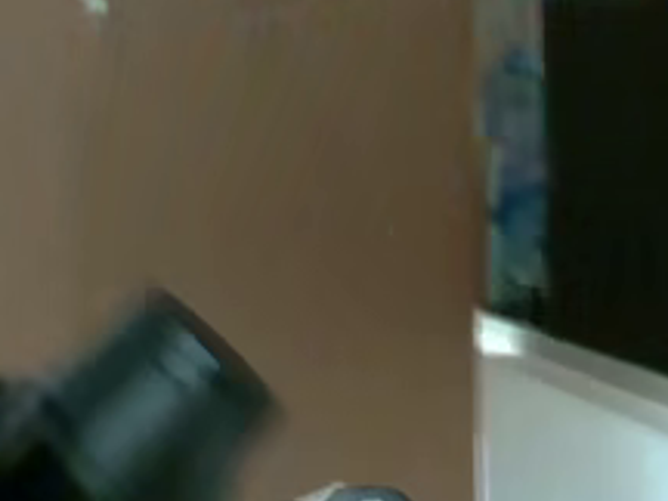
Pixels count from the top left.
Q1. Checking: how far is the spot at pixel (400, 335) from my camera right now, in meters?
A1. About 1.096 meters.

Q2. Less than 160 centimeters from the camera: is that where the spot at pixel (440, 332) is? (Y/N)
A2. Y.

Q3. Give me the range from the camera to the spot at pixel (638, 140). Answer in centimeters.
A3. Somewhere near 117.3 centimeters.

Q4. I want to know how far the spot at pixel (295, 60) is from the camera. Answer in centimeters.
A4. The depth is 102.7 centimeters.

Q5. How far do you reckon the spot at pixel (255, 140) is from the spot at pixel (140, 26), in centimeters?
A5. My estimate is 15.8 centimeters.

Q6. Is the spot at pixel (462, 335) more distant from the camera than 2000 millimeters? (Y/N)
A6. N.

